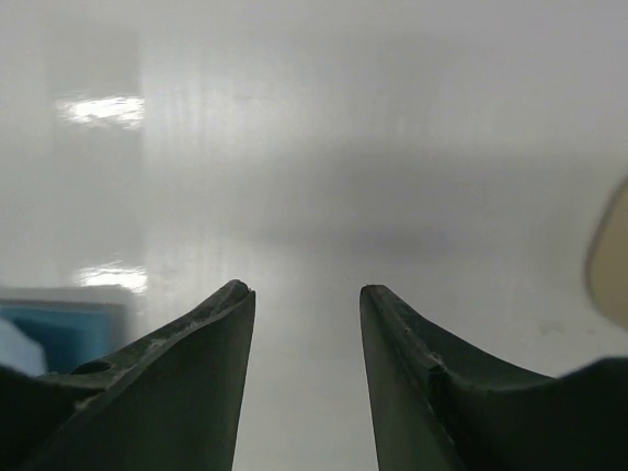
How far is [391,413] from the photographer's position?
0.312ft

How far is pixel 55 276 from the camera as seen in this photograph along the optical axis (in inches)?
9.37

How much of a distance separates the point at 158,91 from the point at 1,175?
9.6 centimetres

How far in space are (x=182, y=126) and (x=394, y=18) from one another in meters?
0.123

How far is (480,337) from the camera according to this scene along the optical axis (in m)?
0.256

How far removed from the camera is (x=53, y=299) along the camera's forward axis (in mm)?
240

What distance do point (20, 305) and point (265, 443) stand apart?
16.4 centimetres

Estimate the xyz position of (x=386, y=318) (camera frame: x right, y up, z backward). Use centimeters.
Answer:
(1.8, -2.0, -10.5)

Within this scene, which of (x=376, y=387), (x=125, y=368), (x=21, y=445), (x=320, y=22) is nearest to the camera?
(x=21, y=445)

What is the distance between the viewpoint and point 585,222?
24.4 centimetres

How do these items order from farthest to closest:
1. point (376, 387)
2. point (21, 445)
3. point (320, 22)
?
point (320, 22)
point (376, 387)
point (21, 445)

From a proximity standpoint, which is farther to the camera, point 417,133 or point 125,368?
point 417,133

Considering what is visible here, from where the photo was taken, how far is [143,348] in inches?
3.31

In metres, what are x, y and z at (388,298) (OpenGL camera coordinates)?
(0.021, -0.018, -0.120)

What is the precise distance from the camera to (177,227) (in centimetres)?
23.6

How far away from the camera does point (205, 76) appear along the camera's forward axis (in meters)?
0.221

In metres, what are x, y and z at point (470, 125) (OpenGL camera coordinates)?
(0.084, 0.059, -0.231)

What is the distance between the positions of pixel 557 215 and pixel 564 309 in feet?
0.190

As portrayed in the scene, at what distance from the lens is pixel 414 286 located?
248 mm

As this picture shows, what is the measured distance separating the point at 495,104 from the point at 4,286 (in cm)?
28.8
